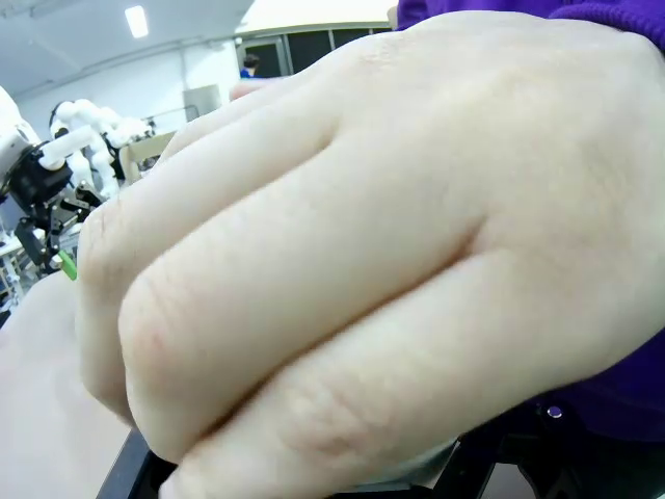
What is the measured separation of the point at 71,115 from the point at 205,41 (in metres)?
4.56

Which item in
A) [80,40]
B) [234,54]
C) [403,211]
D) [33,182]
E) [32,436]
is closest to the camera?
[403,211]

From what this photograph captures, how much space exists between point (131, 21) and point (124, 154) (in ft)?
14.80

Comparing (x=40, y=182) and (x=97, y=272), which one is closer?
(x=97, y=272)

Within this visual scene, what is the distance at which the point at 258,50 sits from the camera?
5.50 metres

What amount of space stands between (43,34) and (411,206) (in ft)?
15.32

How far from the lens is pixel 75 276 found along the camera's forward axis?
0.40m

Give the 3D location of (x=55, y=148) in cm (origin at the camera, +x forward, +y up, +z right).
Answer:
(34.9, 13.0, -32.8)

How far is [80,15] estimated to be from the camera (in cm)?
264.6

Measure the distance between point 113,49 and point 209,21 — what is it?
1474 millimetres

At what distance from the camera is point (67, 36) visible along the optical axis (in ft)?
9.90

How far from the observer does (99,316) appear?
62 millimetres

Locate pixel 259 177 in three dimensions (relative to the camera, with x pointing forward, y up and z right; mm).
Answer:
(62, 14, -12)

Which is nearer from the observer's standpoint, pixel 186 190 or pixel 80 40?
pixel 186 190

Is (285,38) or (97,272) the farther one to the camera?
(285,38)

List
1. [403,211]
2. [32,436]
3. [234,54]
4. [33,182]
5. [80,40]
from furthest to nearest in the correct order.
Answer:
[234,54]
[80,40]
[33,182]
[32,436]
[403,211]

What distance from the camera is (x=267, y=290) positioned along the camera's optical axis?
0.169ft

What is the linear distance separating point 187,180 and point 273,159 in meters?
0.02

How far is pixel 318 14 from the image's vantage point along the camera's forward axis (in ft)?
17.43

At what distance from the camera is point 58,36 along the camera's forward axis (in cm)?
289.5

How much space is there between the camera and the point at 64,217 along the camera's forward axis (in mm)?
407

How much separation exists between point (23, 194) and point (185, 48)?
6110mm

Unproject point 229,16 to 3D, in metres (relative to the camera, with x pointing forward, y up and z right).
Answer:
(4.333, 3.332, -1.422)
